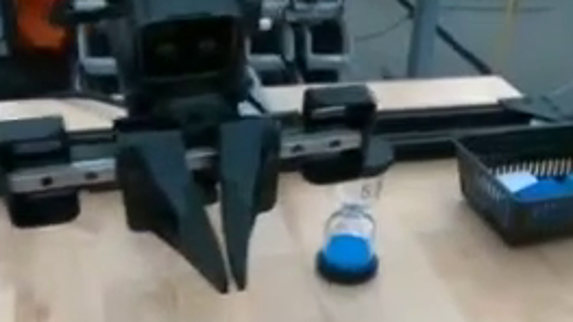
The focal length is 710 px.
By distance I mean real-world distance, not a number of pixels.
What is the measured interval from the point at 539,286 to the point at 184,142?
0.301 m

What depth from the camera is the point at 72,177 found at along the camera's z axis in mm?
339

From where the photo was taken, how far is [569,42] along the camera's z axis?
11.048 ft

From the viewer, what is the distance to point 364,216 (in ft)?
1.626

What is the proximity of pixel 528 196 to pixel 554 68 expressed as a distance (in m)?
2.754

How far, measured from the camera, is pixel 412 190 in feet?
2.021

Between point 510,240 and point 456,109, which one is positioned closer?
point 510,240

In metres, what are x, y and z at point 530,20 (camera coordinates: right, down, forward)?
(1.248, -0.707, 3.635)

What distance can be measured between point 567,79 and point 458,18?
77.2cm

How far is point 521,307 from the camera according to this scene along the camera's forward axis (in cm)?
47.8

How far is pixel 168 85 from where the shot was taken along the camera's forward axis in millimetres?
345

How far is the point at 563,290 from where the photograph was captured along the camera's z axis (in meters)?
0.497

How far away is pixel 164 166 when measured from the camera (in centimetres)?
32.0

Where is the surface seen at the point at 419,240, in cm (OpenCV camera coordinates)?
(10.5, 6.3, 54.9)

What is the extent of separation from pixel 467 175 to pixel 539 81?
2538mm

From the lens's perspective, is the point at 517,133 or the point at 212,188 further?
the point at 517,133

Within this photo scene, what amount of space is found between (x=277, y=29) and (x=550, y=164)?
1.676 metres

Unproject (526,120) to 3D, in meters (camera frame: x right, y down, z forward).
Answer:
(0.244, -0.040, 0.712)

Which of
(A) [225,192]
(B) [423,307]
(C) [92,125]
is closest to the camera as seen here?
(A) [225,192]

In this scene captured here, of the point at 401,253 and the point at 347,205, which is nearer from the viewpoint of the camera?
the point at 347,205

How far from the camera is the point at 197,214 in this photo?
1.022 feet

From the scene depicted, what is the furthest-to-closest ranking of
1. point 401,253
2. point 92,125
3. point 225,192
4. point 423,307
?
point 92,125 > point 401,253 > point 423,307 > point 225,192
